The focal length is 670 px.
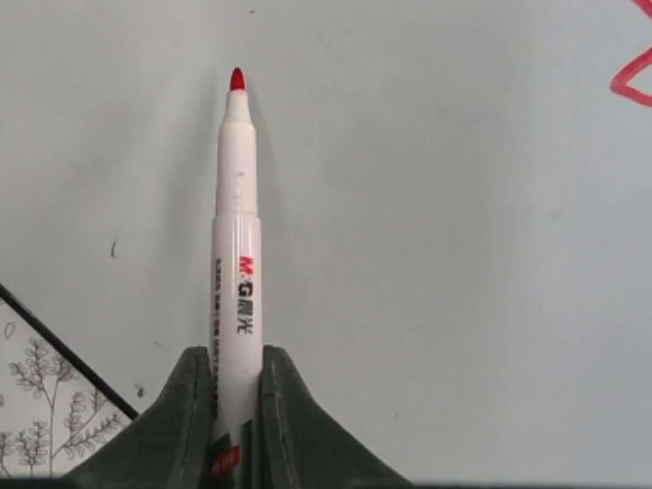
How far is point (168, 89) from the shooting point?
169 mm

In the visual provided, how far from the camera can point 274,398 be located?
10.5 cm

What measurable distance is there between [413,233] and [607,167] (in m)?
0.04

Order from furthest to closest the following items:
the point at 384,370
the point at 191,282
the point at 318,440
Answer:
the point at 191,282
the point at 384,370
the point at 318,440

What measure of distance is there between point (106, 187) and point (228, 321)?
92 mm

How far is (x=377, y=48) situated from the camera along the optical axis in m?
0.15

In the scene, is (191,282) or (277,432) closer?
(277,432)

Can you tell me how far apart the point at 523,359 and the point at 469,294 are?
21 millimetres

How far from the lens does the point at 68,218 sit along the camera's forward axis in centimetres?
20.6

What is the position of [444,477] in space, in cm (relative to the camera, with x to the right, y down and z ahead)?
(3.2, 6.5, 18.6)

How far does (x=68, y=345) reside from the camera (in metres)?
0.24

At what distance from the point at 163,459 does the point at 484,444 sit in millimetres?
122

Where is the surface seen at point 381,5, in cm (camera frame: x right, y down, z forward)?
(1.1, -5.0, 14.5)

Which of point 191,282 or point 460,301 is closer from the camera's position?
point 460,301

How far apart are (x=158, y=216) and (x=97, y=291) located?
0.151ft

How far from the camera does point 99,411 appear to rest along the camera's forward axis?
10.58 inches

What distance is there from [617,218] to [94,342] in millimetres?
174

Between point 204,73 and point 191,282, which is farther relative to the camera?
point 191,282

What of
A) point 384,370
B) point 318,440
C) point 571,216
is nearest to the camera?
point 318,440

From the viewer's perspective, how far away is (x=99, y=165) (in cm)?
19.0

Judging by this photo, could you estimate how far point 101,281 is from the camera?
218 mm

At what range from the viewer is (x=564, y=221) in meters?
0.16

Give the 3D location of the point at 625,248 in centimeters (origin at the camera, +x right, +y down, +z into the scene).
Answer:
(6.5, 0.1, 15.5)
